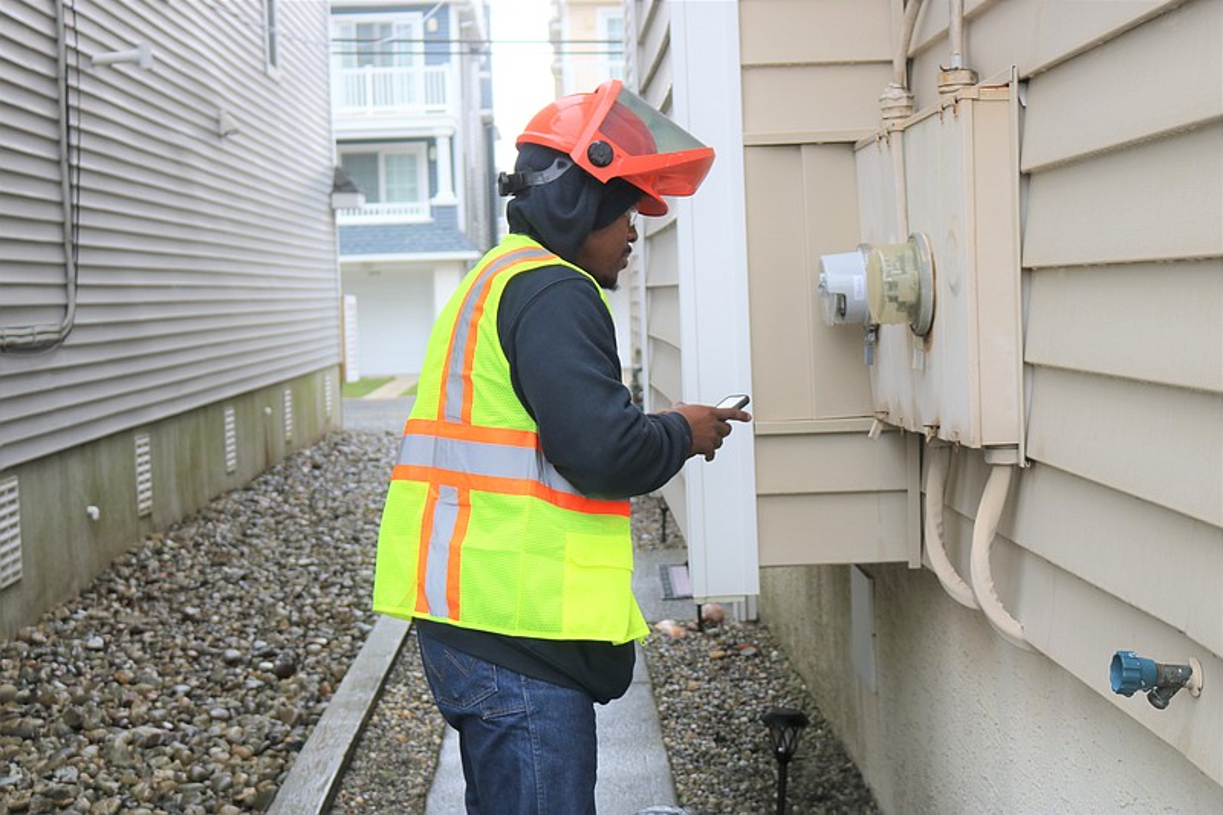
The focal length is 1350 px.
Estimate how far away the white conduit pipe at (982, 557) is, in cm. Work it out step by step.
Edge pixels: (997, 464), (1011, 642)
Real span ≈ 34.8 cm
Apparent span = sqrt((1011 - 997)^2 + (642 - 464)^2) = 179 px
Depth = focal length * real span / apparent span = 1350 * 34.8 / 179 = 262.5 cm
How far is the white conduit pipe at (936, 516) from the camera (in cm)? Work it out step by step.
Edge pixels: (934, 440), (966, 608)
Real span ≈ 39.2 cm
Apparent span = sqrt((966 - 934)^2 + (608 - 440)^2) = 171 px
Depth = focal length * real span / apparent span = 1350 * 39.2 / 171 = 309.5 cm
